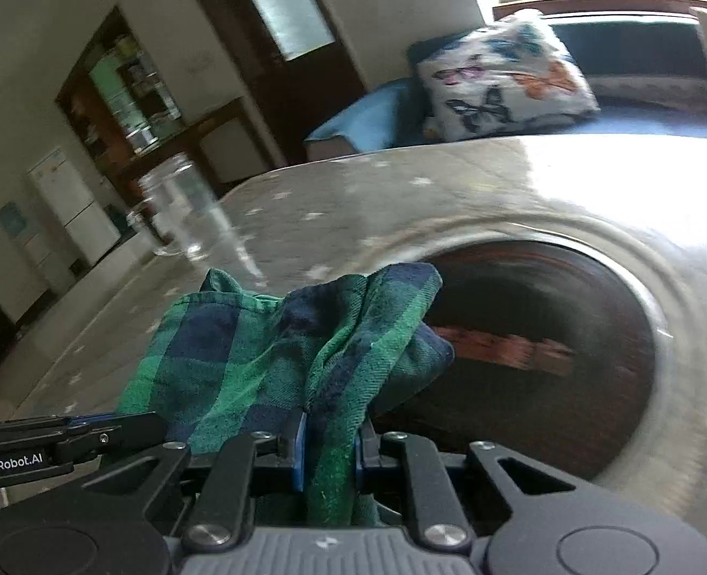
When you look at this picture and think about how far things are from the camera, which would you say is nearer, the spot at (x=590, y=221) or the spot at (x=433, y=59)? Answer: The spot at (x=590, y=221).
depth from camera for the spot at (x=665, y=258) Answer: 0.22 meters.
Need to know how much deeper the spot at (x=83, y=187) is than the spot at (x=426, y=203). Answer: 3.35 meters.
